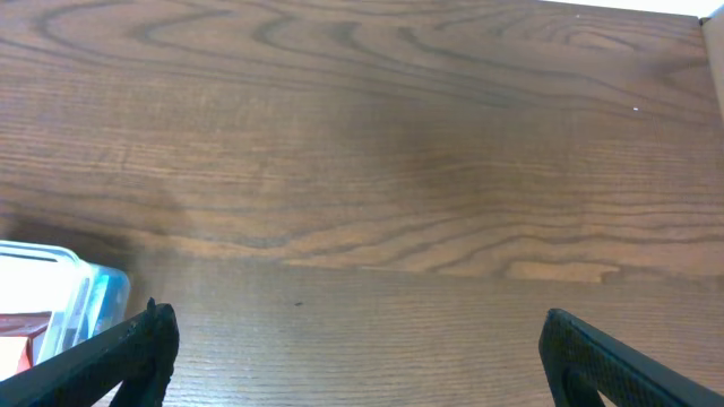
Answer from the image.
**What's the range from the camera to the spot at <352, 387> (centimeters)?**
33.0 centimeters.

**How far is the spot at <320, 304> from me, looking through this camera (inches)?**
13.6 inches.

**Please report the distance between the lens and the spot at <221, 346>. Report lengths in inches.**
13.0 inches.

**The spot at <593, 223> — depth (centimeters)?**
38.7 centimeters.

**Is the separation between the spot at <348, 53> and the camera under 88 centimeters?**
Yes.

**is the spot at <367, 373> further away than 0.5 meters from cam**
No.

